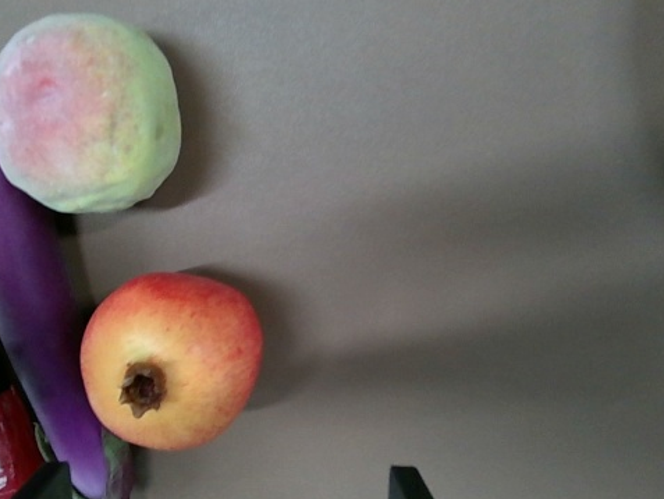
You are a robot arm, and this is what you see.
- After rotating the image 180 degrees, does the red chili pepper at [6, 445] appear to the left of the fruit at [173, 340]?
= no
- If the gripper were lined up over the fruit at [173, 340] but meant to reach the red chili pepper at [6, 445], which way should it shift in the image, right or left?
= left
